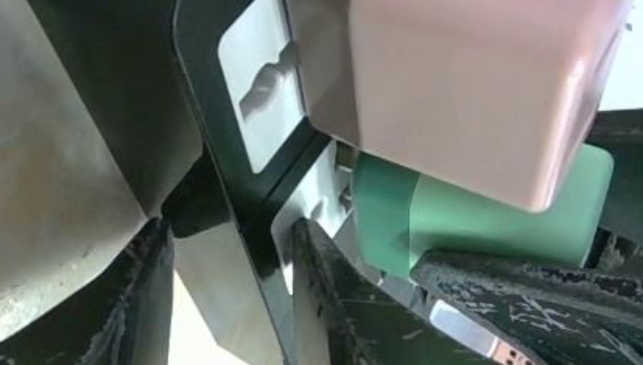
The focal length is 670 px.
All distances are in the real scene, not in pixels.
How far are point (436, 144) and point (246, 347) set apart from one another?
0.088 metres

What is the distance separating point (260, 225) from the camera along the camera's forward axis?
126mm

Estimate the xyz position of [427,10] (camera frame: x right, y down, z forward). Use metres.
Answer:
(0.014, -0.023, 0.091)

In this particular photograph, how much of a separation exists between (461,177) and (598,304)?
0.034 m

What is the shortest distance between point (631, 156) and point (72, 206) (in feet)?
0.353

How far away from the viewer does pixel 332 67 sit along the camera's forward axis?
107 millimetres

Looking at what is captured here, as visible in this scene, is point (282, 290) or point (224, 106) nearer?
point (224, 106)

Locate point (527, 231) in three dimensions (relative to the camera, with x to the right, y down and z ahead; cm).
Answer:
(3.7, 0.9, 12.8)

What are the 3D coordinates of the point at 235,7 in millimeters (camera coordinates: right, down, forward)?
(-12, -25, 93)

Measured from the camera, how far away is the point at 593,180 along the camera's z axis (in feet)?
0.426

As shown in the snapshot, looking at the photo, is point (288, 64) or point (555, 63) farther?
point (288, 64)

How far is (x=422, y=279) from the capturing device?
14.6 centimetres

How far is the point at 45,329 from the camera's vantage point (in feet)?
0.271

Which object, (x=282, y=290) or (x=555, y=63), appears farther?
(x=282, y=290)

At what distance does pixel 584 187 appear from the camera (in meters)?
0.129

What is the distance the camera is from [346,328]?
88 millimetres

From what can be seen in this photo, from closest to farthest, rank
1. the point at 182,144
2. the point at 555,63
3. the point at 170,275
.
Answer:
the point at 555,63, the point at 182,144, the point at 170,275

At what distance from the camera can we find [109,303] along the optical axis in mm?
93

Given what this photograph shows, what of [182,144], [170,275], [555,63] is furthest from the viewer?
[170,275]

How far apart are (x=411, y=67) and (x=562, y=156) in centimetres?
2.5

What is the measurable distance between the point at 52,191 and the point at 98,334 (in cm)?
4.7

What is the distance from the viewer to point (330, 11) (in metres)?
0.098

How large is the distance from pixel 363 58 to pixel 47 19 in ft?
0.160
